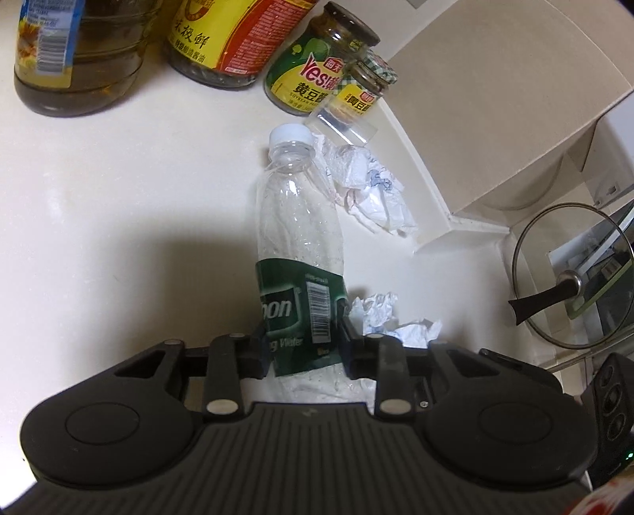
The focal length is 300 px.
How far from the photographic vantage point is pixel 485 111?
0.816ft

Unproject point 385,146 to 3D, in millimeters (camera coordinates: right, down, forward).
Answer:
(93, -126, 335)

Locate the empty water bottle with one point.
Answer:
[299, 234]

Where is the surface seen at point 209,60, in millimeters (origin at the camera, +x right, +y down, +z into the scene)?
(-87, -166, 208)

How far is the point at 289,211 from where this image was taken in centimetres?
16.4

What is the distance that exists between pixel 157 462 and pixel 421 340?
0.17 m

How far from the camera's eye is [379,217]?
281 millimetres

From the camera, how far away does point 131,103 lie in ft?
0.57

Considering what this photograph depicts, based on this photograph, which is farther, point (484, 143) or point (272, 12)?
point (484, 143)

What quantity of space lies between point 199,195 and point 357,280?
13.9 centimetres

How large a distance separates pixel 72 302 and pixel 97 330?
0.02 m

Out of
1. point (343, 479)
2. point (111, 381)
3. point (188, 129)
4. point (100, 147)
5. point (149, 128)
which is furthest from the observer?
point (188, 129)

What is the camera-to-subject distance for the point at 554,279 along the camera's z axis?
524 mm

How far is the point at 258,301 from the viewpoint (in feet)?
0.58

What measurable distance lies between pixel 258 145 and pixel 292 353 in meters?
0.18

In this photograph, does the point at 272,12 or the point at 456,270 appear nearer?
the point at 272,12

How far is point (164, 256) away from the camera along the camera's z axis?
15.1cm

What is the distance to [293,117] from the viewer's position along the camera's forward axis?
297 mm
